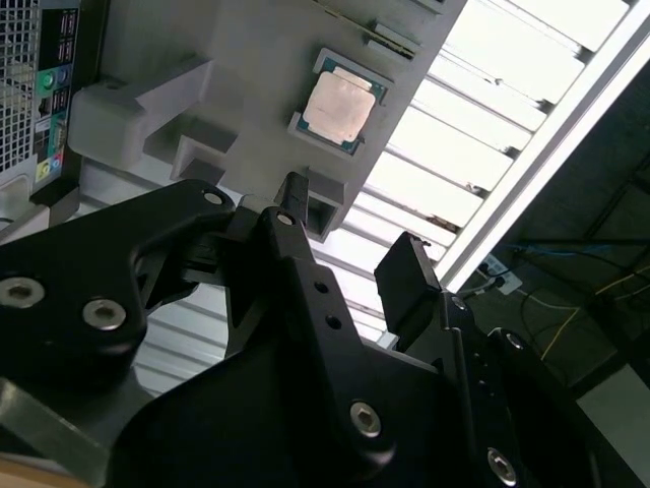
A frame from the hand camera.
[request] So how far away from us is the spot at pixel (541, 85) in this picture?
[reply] Approximately 0.294 metres
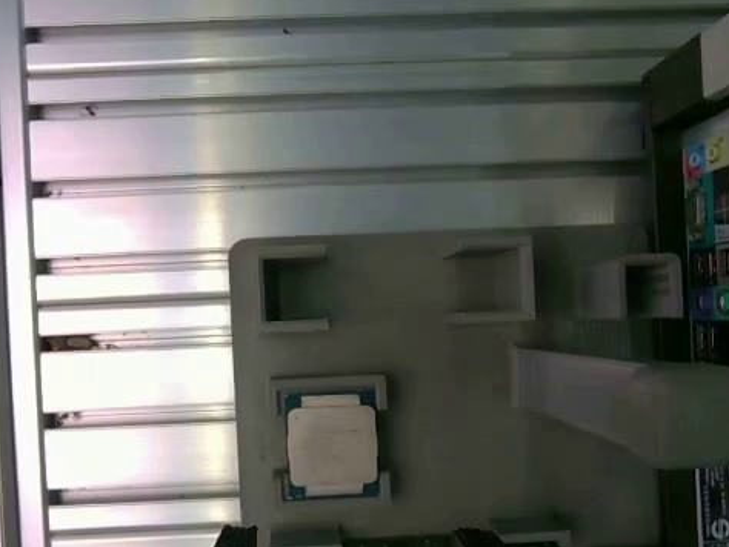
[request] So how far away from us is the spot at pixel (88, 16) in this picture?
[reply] Approximately 0.309 metres
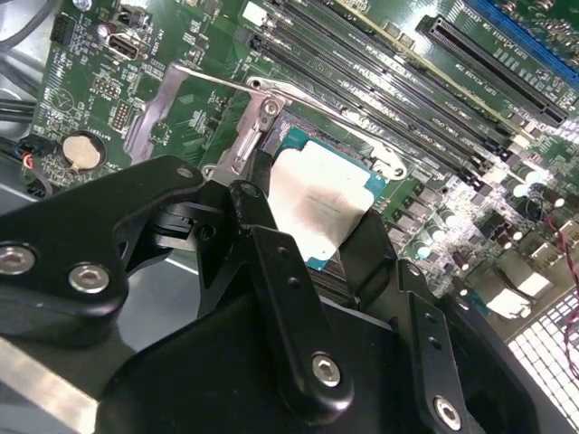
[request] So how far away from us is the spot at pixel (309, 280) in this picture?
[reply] Approximately 0.083 metres
